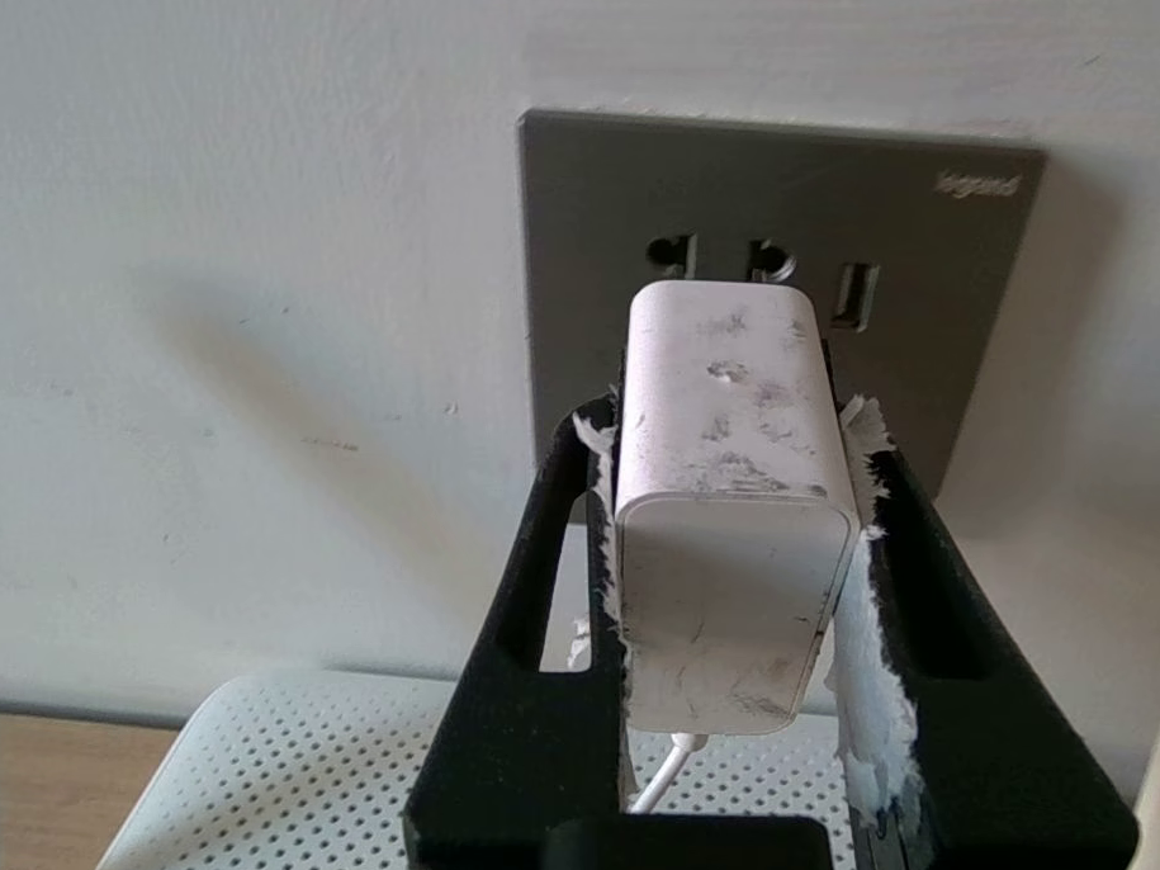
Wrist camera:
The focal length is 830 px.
The z-distance from the camera to the wall socket is 15.9 cm.
The width across the adapter works out to 2.8 cm.
The length of the adapter is about 6.7 cm.
Given the adapter and the router, the farther one from the lens is the router.
